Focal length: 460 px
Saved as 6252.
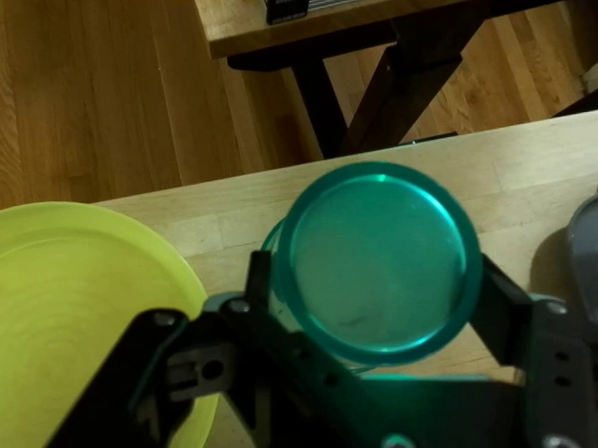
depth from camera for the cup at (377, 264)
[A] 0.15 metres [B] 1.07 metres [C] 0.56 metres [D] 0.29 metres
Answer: A
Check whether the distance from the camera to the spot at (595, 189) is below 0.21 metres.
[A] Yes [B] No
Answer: B
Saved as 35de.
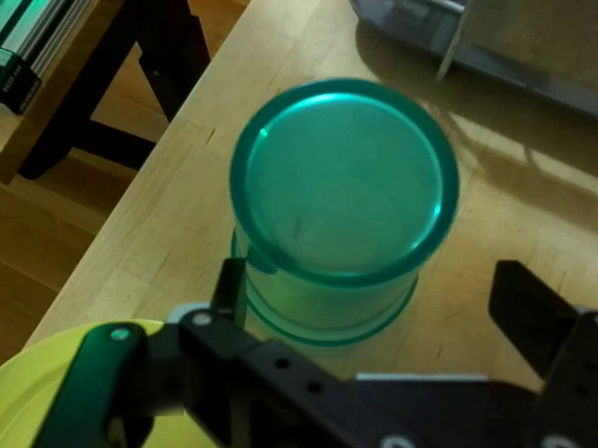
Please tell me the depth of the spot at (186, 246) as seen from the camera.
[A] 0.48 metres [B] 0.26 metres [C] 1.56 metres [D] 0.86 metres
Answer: B
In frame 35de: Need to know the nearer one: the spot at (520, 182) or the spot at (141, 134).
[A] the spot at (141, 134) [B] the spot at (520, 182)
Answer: B
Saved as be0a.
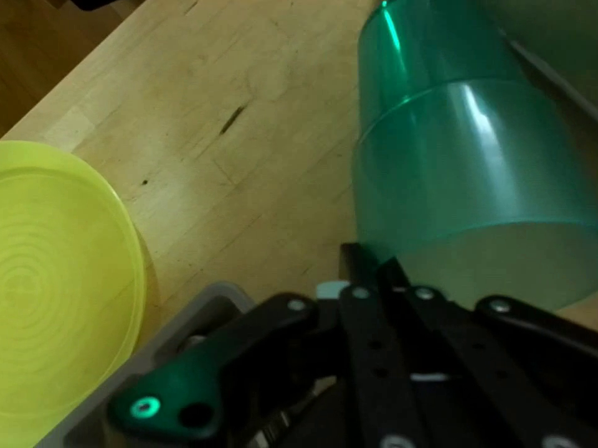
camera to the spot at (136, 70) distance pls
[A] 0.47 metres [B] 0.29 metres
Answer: B
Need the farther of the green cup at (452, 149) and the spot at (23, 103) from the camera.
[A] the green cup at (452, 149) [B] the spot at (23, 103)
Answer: B
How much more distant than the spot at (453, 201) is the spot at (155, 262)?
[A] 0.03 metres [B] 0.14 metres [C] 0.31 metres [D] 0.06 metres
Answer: B
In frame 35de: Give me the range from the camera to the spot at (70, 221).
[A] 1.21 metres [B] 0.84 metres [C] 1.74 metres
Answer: A
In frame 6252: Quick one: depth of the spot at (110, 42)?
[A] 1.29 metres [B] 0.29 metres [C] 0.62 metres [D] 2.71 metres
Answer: A
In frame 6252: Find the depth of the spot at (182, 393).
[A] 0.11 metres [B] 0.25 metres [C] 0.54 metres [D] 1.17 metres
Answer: A
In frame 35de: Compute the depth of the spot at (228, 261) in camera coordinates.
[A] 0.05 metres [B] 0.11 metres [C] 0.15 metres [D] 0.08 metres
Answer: C
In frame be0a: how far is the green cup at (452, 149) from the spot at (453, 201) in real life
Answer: 0.02 metres
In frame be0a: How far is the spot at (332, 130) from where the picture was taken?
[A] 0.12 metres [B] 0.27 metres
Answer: B
